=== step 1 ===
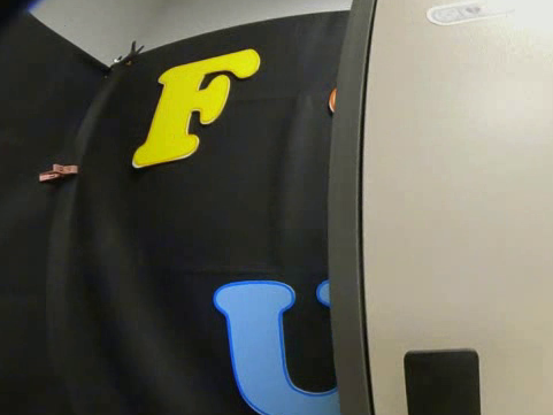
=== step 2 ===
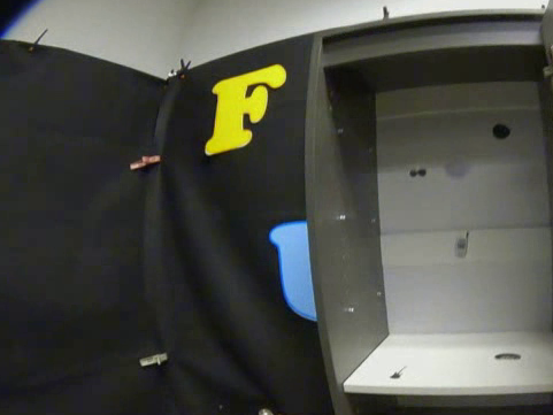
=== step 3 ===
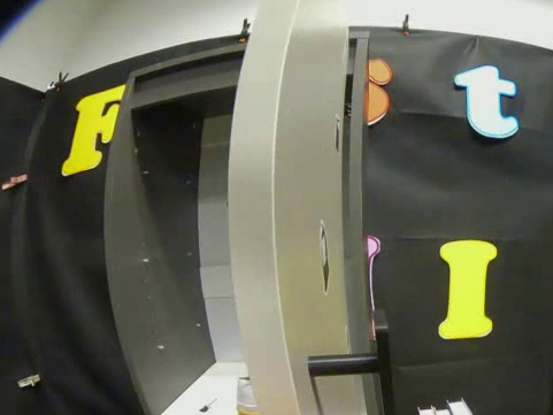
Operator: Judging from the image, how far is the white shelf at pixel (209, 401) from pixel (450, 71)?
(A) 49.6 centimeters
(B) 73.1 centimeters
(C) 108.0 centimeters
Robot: C
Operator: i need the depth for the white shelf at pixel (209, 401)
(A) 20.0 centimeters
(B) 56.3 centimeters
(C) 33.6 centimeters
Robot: B
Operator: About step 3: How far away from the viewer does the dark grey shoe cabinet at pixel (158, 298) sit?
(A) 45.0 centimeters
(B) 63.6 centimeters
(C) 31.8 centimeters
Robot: B
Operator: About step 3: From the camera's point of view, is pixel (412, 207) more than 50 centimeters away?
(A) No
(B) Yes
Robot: B
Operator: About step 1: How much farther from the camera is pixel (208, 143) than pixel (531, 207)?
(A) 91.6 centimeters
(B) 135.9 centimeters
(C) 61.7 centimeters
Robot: C
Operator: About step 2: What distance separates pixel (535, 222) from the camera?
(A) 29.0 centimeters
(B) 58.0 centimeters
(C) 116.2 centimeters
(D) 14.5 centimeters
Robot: B
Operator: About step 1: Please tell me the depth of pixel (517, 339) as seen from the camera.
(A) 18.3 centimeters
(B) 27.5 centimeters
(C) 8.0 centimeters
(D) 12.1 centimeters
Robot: D
